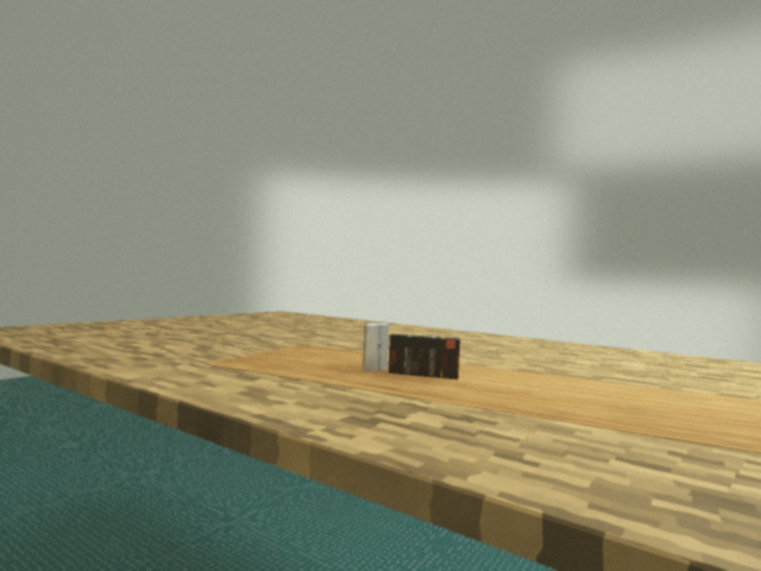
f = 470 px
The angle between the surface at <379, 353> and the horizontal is 90 deg.
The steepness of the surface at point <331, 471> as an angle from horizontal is 90 deg.
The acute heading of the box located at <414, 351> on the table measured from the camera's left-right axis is 15 deg.
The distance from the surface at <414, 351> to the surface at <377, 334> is 55mm.
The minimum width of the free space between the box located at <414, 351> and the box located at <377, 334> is 9mm.
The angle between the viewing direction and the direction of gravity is 89 deg.
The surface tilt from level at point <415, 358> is 90 deg.
